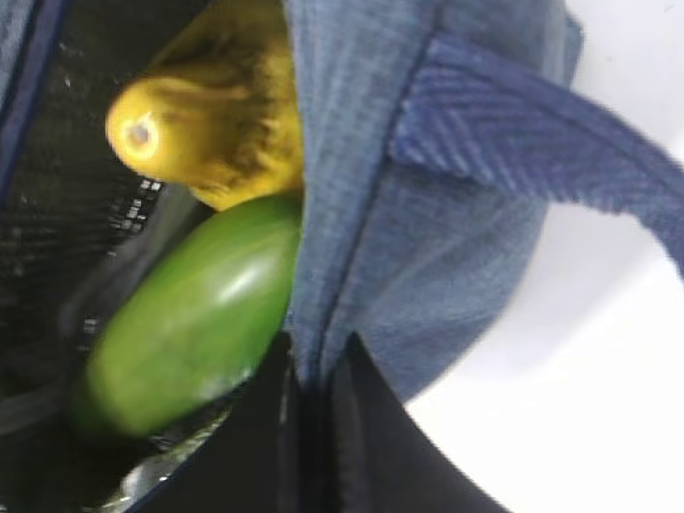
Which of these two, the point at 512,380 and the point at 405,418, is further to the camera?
the point at 512,380

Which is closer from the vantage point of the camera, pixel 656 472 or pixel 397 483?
pixel 397 483

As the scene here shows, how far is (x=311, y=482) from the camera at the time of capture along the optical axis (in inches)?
3.95

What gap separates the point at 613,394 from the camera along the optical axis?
237mm

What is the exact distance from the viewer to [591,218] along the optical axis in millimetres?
245

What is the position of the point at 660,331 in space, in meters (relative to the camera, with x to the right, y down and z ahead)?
(0.110, 0.026, 0.231)

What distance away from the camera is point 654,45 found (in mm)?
239

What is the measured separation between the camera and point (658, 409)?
230mm

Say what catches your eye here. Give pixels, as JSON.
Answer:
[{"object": "cucumber", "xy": [191, 327]}, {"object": "pear", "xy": [210, 120]}]

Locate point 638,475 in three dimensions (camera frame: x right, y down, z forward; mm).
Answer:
(102, 75, 231)

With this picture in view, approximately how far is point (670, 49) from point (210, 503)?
23.5 cm

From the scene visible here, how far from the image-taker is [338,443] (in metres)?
0.084

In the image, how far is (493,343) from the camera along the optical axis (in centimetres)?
25.9

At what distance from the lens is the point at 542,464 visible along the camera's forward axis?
0.812ft

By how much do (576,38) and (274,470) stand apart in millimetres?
224

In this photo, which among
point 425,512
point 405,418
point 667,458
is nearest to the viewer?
point 425,512

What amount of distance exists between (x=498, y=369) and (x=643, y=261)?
66mm
